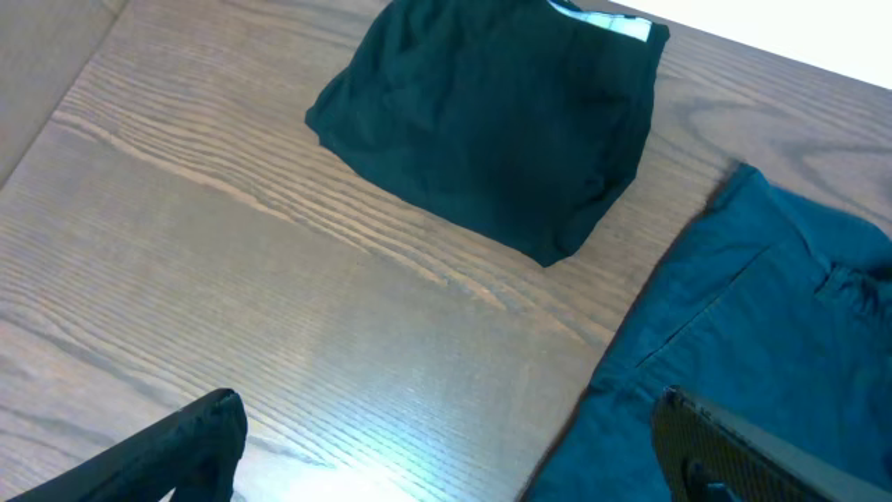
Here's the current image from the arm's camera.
Q: Estimate the sideways and vertical offset of the dark garment seen at <481, 112> from the gripper's line of sight. In centimeters, please. Round it.
A: Right by 3 centimetres, then up by 0 centimetres
Q: Along the approach direction, how far must the gripper still advance to reach the dark garment seen at <481, 112> (centimeters)? Round it.
A: 37 centimetres
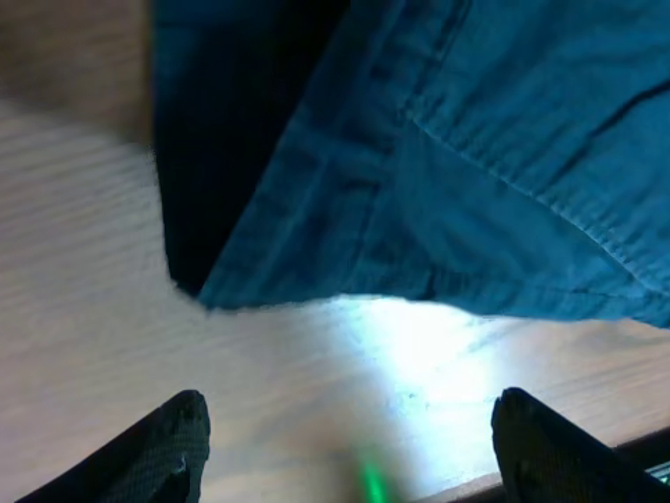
Q: Estimate the sideways and vertical offset of the navy fabric seen at <526, 165> from the gripper's line of sight. In centimeters, please. Round it.
A: Right by 6 centimetres, then up by 3 centimetres
Q: Along the approach direction, how far must the gripper still advance to reach the navy fabric seen at <526, 165> (centimeters)? Round it.
A: 7 centimetres
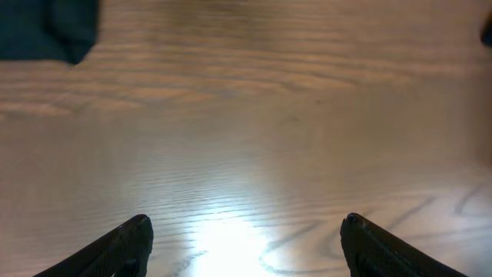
Q: Estimate the sideways and vertical offset of the dark garment seen at <48, 27> from the gripper's line of sight. In centimeters, please. Round it.
A: Left by 18 centimetres, then up by 6 centimetres
Q: Along the approach direction, how far must the gripper still advance to reach the dark garment seen at <48, 27> (centimeters)? Round it.
A: 17 centimetres
